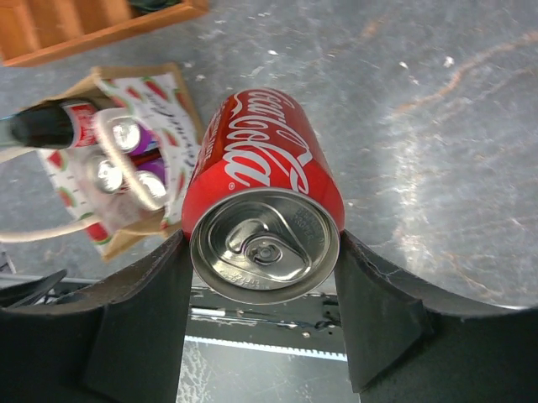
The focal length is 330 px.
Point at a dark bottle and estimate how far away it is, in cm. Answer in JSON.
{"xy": [59, 123], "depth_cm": 36.5}
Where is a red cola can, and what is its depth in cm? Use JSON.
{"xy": [262, 216], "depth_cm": 12.2}
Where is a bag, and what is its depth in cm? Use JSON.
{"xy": [154, 92], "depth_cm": 42.0}
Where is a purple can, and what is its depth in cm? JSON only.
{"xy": [133, 138], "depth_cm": 39.7}
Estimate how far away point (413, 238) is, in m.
0.447
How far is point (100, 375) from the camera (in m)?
0.066
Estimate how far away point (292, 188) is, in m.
0.116
